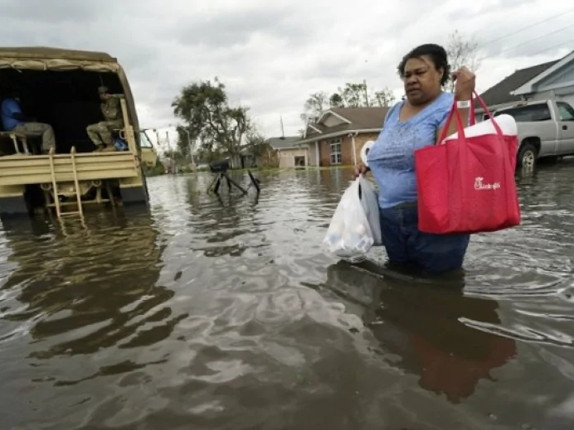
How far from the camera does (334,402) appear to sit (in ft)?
4.52

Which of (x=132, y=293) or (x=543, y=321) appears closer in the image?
(x=543, y=321)

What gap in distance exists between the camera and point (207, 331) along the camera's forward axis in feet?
6.70

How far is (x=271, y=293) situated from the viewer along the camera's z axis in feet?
8.35

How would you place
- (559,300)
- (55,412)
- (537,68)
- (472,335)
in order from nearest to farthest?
(55,412) → (472,335) → (559,300) → (537,68)

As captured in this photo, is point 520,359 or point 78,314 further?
point 78,314

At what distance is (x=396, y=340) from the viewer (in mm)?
1807

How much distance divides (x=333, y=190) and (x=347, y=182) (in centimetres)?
243

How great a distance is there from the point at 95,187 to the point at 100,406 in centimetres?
764

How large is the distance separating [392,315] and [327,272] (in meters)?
0.89

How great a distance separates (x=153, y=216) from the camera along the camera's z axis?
6.69m

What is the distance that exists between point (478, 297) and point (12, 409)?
2.43 metres

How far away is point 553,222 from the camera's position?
4.04m

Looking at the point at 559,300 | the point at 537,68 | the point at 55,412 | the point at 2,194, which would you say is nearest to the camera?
the point at 55,412

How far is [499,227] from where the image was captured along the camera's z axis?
201cm

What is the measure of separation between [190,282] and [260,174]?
80.0 ft

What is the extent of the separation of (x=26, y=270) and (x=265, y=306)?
2.64m

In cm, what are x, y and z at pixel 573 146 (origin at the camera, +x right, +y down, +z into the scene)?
(863, -207, 1077)

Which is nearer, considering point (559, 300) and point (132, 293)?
point (559, 300)

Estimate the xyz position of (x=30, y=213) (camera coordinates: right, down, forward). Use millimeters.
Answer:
(-5236, -34, 7406)

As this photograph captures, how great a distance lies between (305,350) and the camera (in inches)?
69.8

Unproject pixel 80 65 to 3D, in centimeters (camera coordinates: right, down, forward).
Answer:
(-376, -271, 658)

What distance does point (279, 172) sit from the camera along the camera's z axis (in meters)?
27.5
